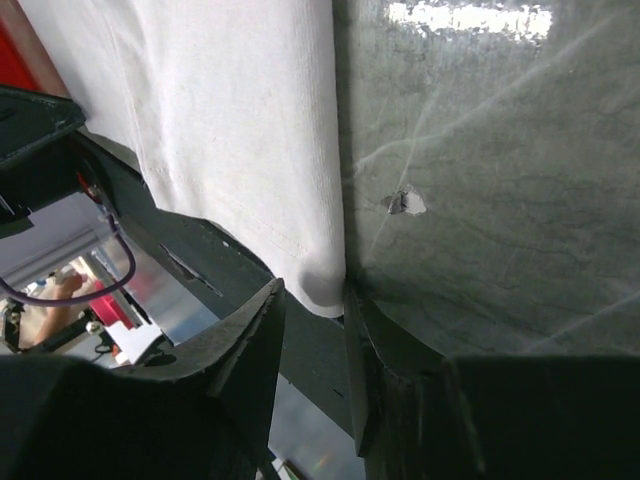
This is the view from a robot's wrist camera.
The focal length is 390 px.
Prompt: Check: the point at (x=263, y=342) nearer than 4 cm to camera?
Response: no

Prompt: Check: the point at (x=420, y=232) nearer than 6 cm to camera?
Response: no

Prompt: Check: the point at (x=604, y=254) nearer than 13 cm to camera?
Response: yes

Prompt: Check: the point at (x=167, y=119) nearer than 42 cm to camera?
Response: yes

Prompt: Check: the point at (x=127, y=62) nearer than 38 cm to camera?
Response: yes

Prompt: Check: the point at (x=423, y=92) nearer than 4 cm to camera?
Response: no

